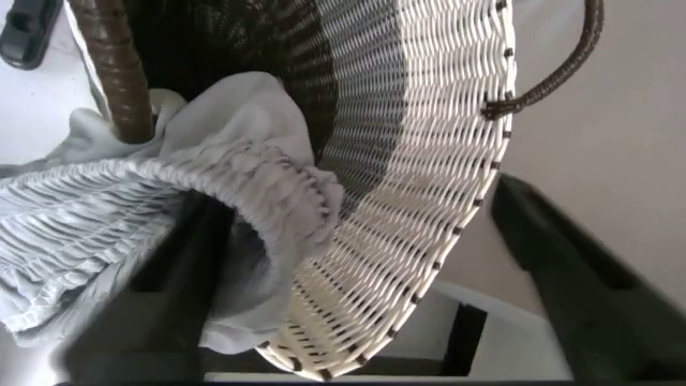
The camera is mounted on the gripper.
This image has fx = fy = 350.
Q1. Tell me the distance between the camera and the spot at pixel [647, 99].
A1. Around 68.7cm

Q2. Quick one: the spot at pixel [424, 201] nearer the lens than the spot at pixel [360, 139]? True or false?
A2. True

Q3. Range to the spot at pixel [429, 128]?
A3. Around 39.2cm

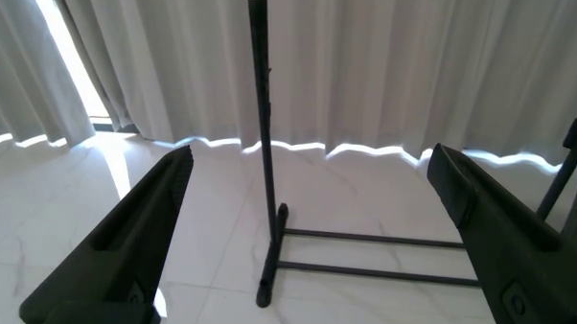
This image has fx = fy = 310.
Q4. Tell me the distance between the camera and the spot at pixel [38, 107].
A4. Around 157.0cm

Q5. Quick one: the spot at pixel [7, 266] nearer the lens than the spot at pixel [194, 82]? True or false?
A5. True

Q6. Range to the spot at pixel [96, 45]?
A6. Around 144.5cm

